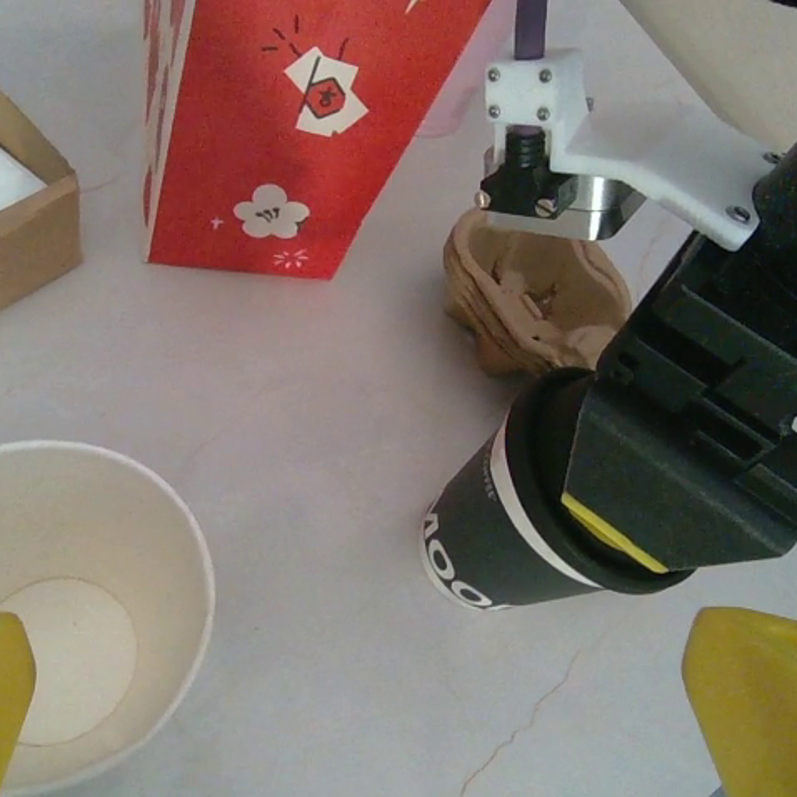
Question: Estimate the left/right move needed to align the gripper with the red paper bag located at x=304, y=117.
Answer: Just about 2.1 cm to the left.

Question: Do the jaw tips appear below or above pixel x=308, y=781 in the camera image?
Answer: In the camera image, the jaw tips are above pixel x=308, y=781.

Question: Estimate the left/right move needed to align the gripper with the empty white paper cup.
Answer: Just about 12.7 cm to the left.

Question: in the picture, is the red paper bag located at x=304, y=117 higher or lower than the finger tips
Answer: In the picture, the red paper bag located at x=304, y=117 appears higher than the finger tips.

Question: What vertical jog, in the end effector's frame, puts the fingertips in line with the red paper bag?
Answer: 5.9 cm up in the wrist view.

